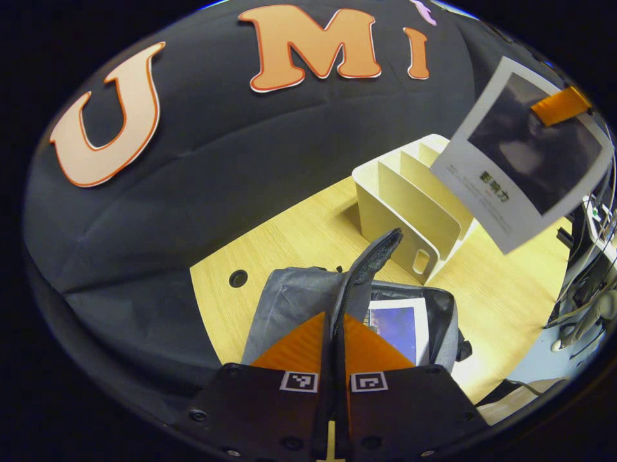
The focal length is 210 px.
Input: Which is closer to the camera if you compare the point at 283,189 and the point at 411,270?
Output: Closer: the point at 411,270
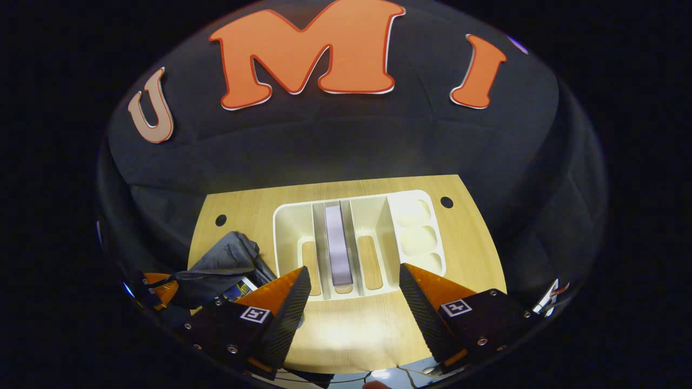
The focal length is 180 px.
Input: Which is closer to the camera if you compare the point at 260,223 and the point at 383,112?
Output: Closer: the point at 383,112
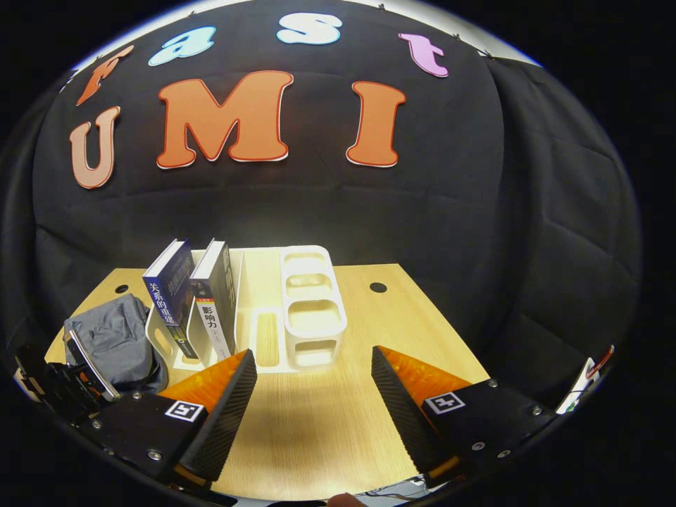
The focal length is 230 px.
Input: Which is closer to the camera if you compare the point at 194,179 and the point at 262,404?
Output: Closer: the point at 262,404
